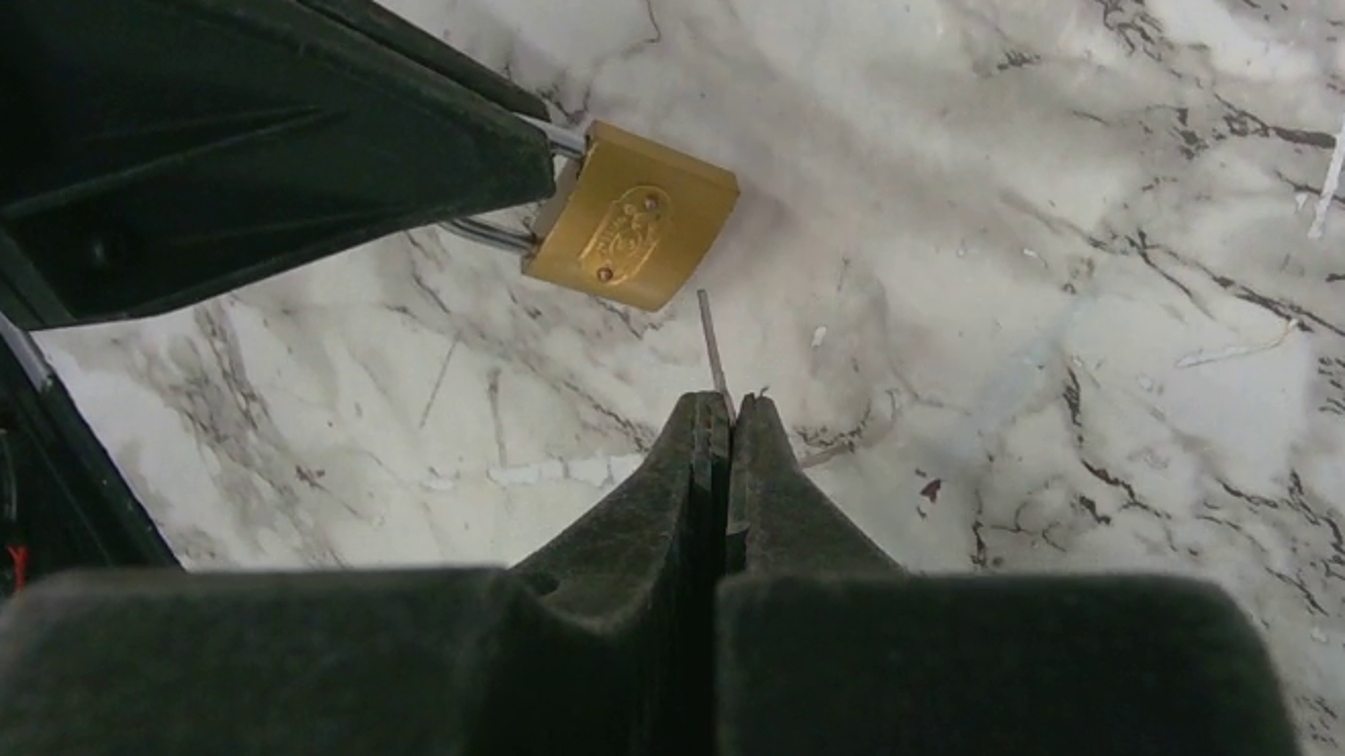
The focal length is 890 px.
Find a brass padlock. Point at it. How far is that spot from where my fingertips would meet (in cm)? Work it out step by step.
Where the fingertips would meet: pixel (736, 416), depth: about 14.9 cm
Brass padlock: pixel (632, 217), depth: about 17.1 cm
Ahead = object depth - fingertip depth = 17.1 - 14.9 = 2.2 cm
Right of the fingertips: about -2.1 cm
Down from the fingertips: about -3.5 cm
Straight-line distance = sqrt(ahead^2 + right^2 + down^2) = sqrt(2.2^2 + (-2.1)^2 + (-3.5)^2) = 4.6 cm
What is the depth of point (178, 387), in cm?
30.6
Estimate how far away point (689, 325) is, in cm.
20.4
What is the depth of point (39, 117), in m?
0.129
